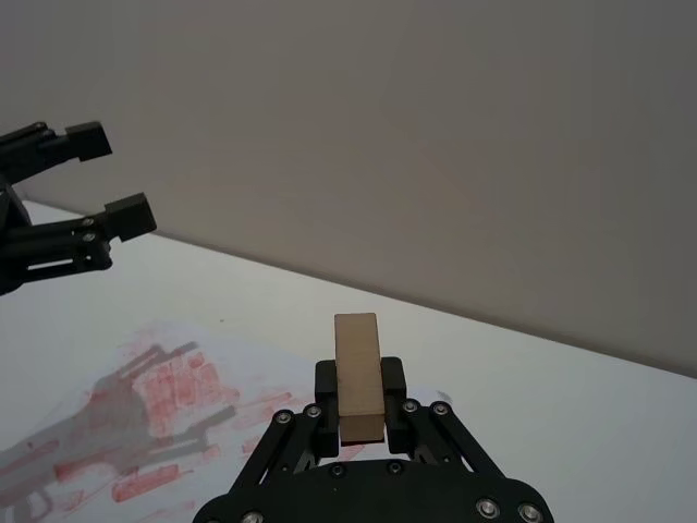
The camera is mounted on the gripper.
1. How much more distant from the viewpoint is the point at (81,108) than the point at (487,281)? Report lengths in centimetres. Digits only.
7.8
2. Looking at this photo, would you say the point at (481,437) is nearer to the camera than the point at (112,75)? (yes/no)
Yes
3. So how far away from us is the point at (516,372) in this picture? Report lengths in centimetres. Digits only.
35.1
4. How far away from the viewer does the point at (195,123) sit? Report lengths in centimetres. Digits only.
42.0
5. How far is the point at (581,484) from where the picture was taken? Report lengths in centimetres. Digits only.
27.7
6. Straight-line distance, the point at (487,281) to the point at (516,372)? Report lengths in centimetres. Digits only.
8.1
